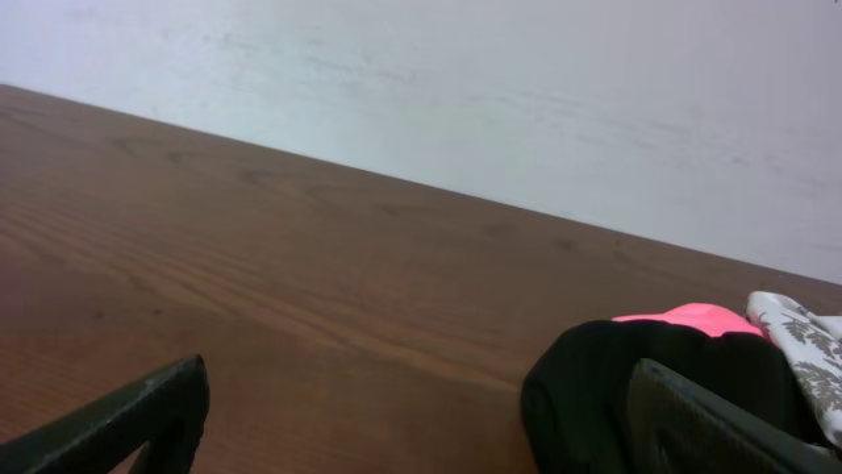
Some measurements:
How far away along the pointing direction is the black garment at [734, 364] from the gripper fingertips?
5.8in
How far forward is the grey leaf-patterned cloth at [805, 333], measured from the fingertips along where the gripper points?
7.0in
how far left or right do the fingers have to go to be in line with the grey leaf-patterned cloth
right: 10.9in
